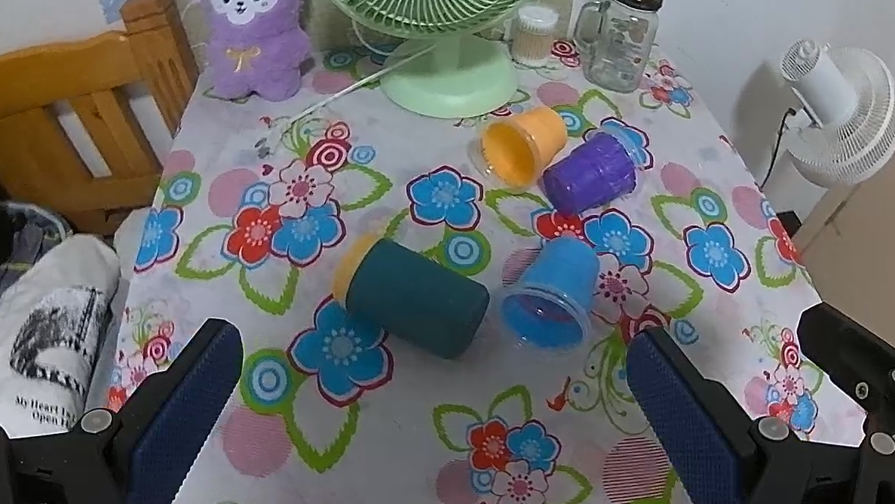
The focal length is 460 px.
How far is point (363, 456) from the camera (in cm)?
29.9
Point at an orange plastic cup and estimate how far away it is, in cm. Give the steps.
Pixel: (525, 143)
Edges: (486, 162), (567, 136)
Apparent size = √((567 - 486)² + (162 - 136)²) = 85 px
True size ≈ 8.9 cm
Distance from the camera = focal length × true size / apparent size = 460 × 8.9 / 85 = 48.2 cm
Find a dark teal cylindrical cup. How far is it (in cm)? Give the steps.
Pixel: (420, 298)
Edges: (356, 270), (478, 328)
Apparent size = √((478 - 356)² + (328 - 270)²) = 135 px
True size ≈ 10.1 cm
Distance from the camera = focal length × true size / apparent size = 460 × 10.1 / 135 = 34.4 cm
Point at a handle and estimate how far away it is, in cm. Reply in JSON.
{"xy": [623, 34], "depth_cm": 52.0}
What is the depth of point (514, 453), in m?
0.301
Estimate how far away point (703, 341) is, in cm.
35.0
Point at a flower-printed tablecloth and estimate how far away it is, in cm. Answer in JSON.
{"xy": [397, 464], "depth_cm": 29.6}
